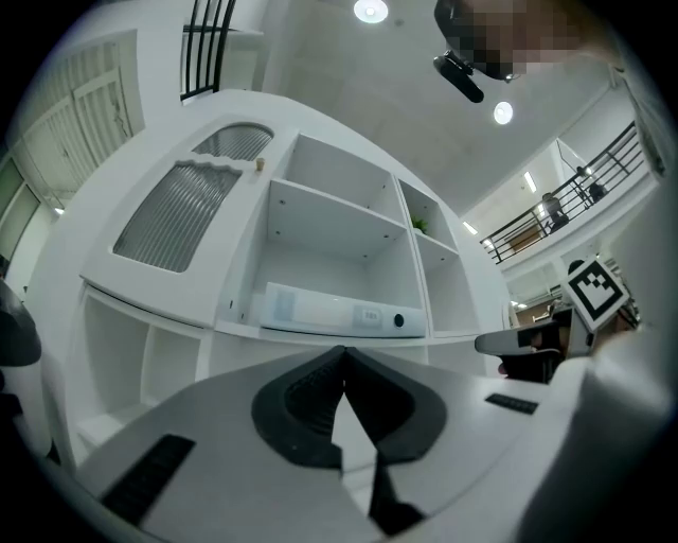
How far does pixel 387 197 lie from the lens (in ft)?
1.965

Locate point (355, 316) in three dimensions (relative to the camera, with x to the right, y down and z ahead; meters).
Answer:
(0.024, 0.074, 0.252)

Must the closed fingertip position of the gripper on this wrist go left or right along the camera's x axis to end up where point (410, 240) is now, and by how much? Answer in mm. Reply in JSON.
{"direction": "right", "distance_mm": 196}

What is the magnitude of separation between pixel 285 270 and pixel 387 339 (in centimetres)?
37.1

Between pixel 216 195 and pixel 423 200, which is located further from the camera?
pixel 423 200

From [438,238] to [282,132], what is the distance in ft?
2.462

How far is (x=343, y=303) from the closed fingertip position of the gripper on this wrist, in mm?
140

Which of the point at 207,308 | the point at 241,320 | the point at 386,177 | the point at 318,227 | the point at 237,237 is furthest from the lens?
the point at 386,177

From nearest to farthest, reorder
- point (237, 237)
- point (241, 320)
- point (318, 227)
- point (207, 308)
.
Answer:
point (207, 308) → point (237, 237) → point (241, 320) → point (318, 227)

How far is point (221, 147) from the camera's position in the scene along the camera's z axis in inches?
11.70

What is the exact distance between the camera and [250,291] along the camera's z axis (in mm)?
401

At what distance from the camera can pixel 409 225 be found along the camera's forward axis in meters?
0.472

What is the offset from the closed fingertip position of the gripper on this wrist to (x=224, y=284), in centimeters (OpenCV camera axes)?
(-17.2, -3.4, 8.6)

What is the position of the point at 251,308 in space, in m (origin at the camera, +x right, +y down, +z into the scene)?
(-0.255, 0.107, 0.419)

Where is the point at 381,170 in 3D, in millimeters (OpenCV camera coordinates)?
(172, -421, 594)

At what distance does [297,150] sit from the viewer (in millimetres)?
520

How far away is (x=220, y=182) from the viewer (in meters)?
0.259

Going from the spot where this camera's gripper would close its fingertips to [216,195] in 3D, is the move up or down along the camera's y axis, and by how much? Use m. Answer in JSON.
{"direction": "up", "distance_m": 0.197}

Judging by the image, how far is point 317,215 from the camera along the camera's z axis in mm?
426

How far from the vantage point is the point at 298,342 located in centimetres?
21.6

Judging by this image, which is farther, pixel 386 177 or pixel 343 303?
pixel 386 177

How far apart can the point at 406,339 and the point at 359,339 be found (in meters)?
0.108

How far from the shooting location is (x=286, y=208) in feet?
1.310

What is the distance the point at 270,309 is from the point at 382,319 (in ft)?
0.613

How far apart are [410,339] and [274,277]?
0.412 m

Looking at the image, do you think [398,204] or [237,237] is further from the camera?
[398,204]

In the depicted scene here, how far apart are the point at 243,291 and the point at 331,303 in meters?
0.212
